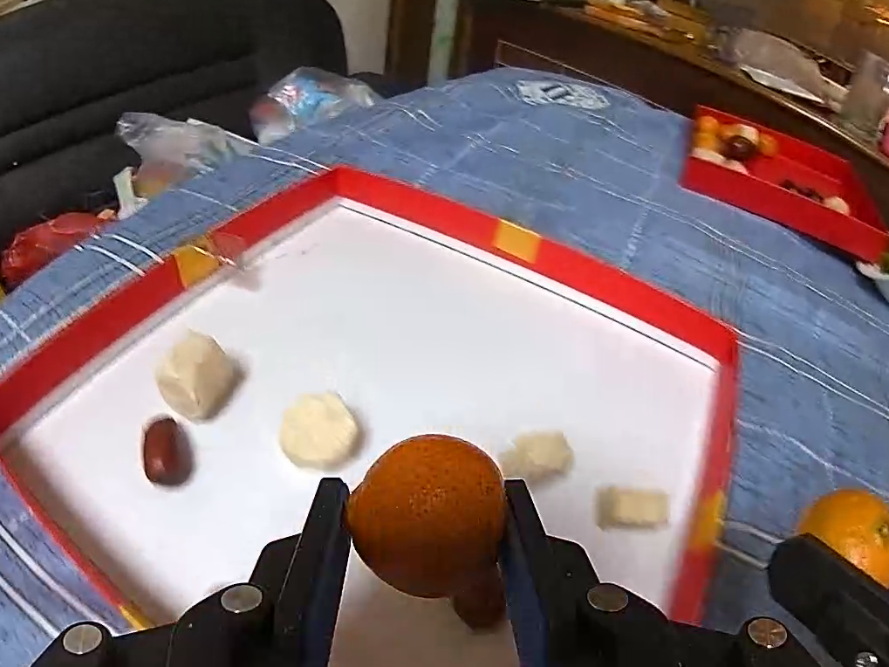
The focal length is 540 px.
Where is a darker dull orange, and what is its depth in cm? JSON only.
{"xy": [426, 507], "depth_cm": 9.6}
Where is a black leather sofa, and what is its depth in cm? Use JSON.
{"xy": [76, 72], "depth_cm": 76.4}
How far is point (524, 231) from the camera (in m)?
0.287
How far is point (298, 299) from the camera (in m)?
0.262
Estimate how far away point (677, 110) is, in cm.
77.0
